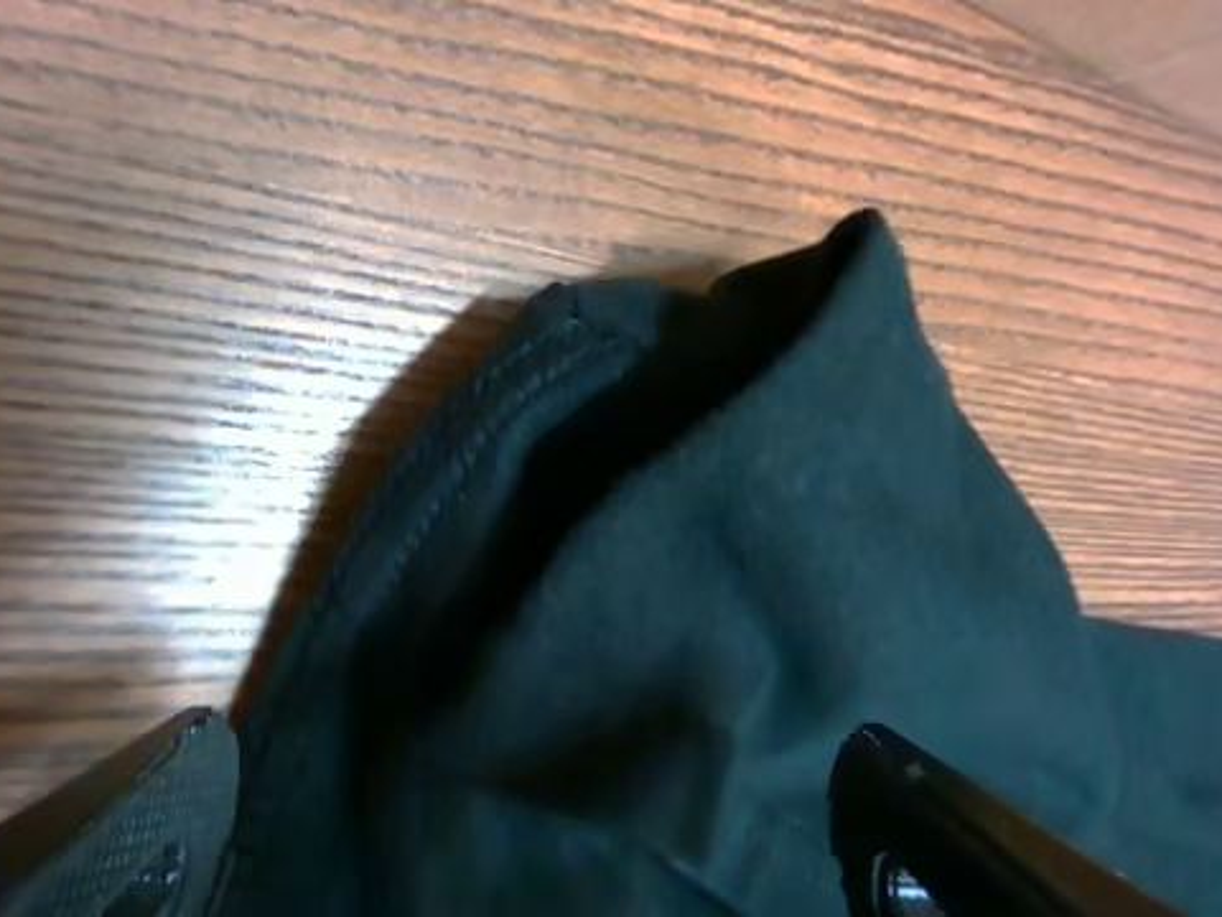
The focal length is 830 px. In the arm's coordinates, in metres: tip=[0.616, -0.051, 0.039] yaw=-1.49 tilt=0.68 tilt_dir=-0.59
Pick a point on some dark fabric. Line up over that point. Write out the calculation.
Dark fabric: pixel (698, 559)
Going straight down, the gripper lands at: (421, 685)
Error right in the picture ≈ 0.045 m
Error up in the picture ≈ 0.020 m
Picture right, in the arm's axes = (cos(yaw), sin(yaw)) = (cos(-1.49), sin(-1.49)) = (0.081, -0.997)
Picture up, in the arm's axes = (-sin(yaw), cos(yaw)) = (0.997, 0.081)
Move = error right × picture right + error up × picture up = 0.045 × (0.081, -0.997) + 0.020 × (0.997, 0.081) = (0.024, -0.043) m
Goal = tip + move = (0.616, -0.051) + (0.024, -0.043) = (0.640, -0.094) m
Distance to move = √(0.024² + (-0.043)²) = 0.049 m
Lined up before the move (within 0.02 m)? 0.049 ≥ 0.02, so no
